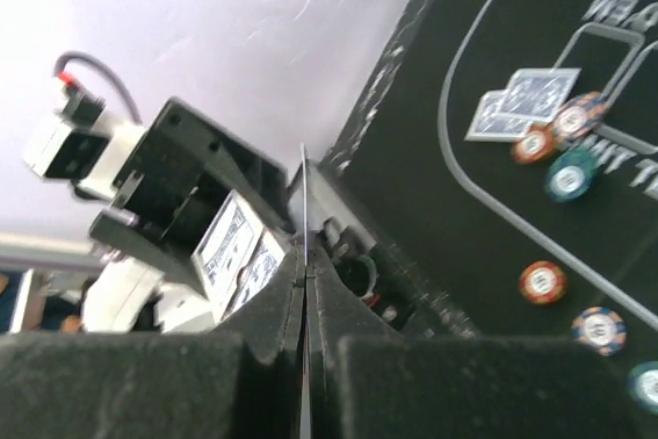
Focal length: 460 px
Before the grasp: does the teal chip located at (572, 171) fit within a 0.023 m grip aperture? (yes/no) No.
